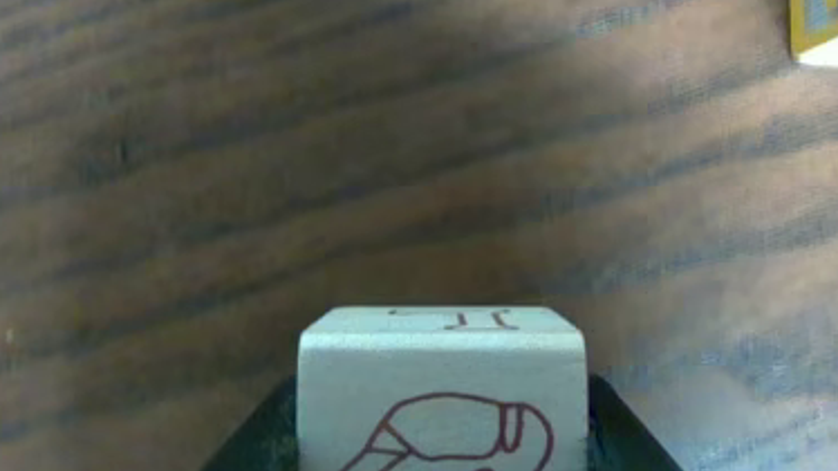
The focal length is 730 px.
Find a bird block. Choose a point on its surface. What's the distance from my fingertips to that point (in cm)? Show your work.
Where the fingertips would meet: at (430, 418), depth ≈ 9.5 cm
Bird block: at (440, 386), depth ≈ 7.6 cm
Ahead = object depth - fingertip depth = 7.6 - 9.5 = -1.9 cm
Right of the fingertips ≈ 0.1 cm
Down from the fingertips ≈ -1.0 cm
Distance = sqrt(ahead^2 + right^2 + down^2) = sqrt((-1.9)^2 + 0.1^2 + (-1.0)^2) = 2.1 cm
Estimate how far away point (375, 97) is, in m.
0.110
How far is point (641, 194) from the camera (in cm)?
10.8
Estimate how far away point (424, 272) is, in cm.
10.7
